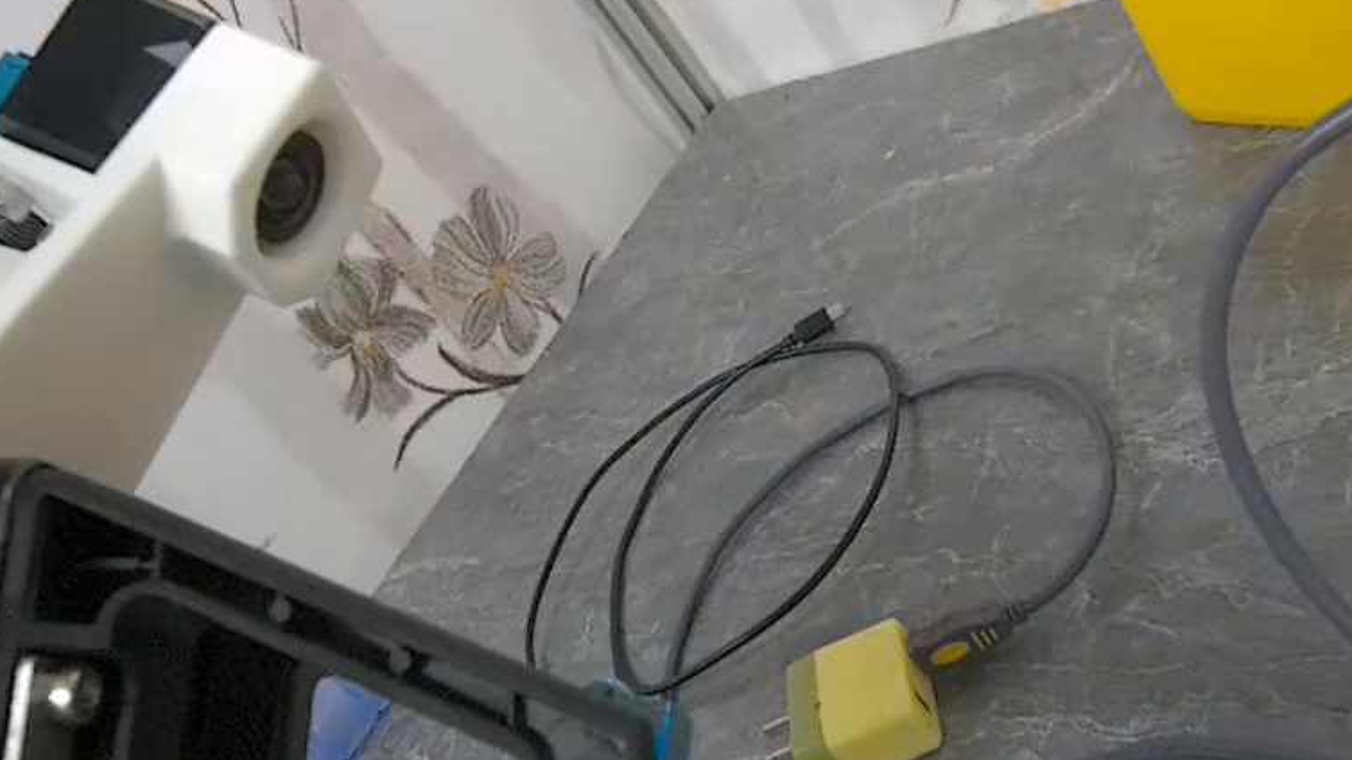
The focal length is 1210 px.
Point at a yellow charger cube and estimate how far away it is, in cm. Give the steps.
Pixel: (866, 726)
Opposite edges: (791, 740), (926, 677)
Size in pixels = √((926 - 791)² + (740 - 677)²) = 149 px
True size ≈ 4.8 cm
Depth = focal length · true size / size in pixels = 1210 · 4.8 / 149 = 39.0 cm
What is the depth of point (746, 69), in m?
0.894
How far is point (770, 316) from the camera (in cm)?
64.1
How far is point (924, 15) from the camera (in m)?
0.761
